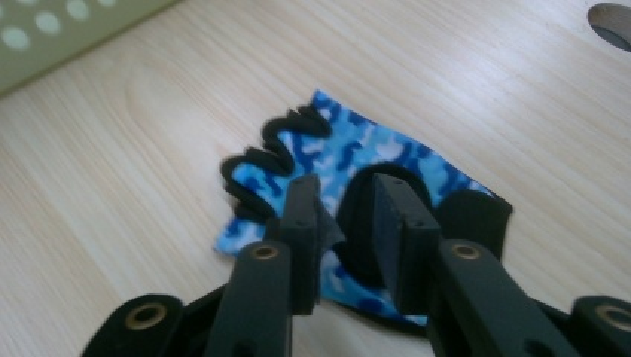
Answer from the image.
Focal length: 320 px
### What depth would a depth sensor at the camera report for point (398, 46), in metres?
About 0.192 m

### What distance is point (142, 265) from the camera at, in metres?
About 0.130 m

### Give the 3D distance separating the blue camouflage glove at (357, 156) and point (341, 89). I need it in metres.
About 0.047 m

